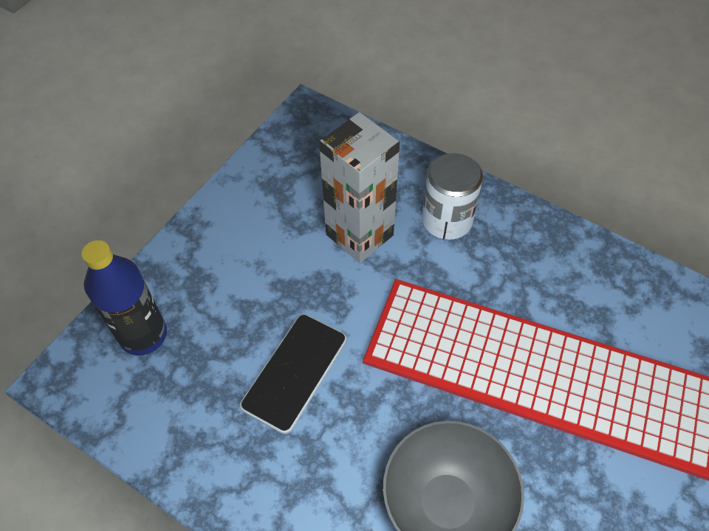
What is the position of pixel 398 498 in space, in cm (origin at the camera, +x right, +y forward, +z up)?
(5.0, 82.5, -26.6)

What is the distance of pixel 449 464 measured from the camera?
861mm

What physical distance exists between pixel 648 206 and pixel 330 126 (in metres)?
1.05

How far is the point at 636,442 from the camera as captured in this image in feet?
2.83

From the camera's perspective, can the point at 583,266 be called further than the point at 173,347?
Yes

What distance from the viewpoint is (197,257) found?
1.03 metres

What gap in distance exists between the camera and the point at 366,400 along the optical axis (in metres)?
0.91

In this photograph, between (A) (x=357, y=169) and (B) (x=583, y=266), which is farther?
(B) (x=583, y=266)

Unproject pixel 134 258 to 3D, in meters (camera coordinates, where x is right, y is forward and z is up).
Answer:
(-0.311, 1.026, 0.010)

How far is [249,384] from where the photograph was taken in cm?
92.4

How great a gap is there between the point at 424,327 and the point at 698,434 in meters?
0.35

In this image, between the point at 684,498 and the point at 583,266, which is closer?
the point at 684,498

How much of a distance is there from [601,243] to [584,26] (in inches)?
55.26

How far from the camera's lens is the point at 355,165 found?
0.85 metres

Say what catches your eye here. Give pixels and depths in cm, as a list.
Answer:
- bowl (453, 481): 85.3 cm
- phone (293, 373): 92.3 cm

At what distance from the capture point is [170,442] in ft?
2.90

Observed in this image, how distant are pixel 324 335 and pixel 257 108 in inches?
48.33

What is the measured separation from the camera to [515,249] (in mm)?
1029
